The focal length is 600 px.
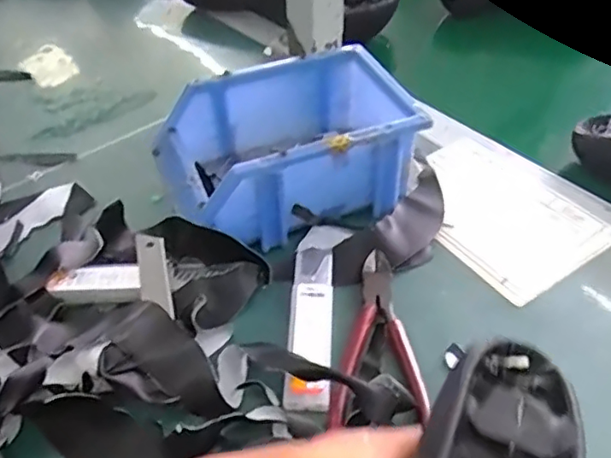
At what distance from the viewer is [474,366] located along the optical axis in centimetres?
22.0

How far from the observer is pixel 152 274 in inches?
15.43

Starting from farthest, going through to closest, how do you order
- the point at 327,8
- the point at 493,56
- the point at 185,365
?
the point at 493,56 > the point at 327,8 > the point at 185,365

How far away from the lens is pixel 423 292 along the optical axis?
0.392 meters

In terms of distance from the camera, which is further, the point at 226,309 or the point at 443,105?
the point at 443,105

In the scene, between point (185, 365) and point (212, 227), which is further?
point (212, 227)

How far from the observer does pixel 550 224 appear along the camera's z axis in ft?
1.448

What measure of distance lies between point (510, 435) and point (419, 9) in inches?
24.50

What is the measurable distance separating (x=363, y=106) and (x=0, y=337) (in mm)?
326

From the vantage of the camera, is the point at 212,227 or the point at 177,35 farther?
the point at 177,35

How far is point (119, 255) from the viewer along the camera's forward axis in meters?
0.420

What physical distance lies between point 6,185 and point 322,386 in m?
0.322

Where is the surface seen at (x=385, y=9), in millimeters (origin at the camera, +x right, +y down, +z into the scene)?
(87, -239, 650)

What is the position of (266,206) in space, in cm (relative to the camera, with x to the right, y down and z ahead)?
(-2.6, -1.5, 39.9)

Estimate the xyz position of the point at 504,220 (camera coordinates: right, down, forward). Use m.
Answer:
(0.149, -0.007, 0.446)

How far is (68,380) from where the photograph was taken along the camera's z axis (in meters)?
0.351

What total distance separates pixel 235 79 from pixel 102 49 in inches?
21.78

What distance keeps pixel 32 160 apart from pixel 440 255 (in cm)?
35.1

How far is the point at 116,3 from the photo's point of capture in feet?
3.031

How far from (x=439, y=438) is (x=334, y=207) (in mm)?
251

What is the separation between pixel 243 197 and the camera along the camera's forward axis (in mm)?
385

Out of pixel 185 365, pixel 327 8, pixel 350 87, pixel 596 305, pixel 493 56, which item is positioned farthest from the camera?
pixel 493 56

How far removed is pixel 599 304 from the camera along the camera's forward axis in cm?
38.4
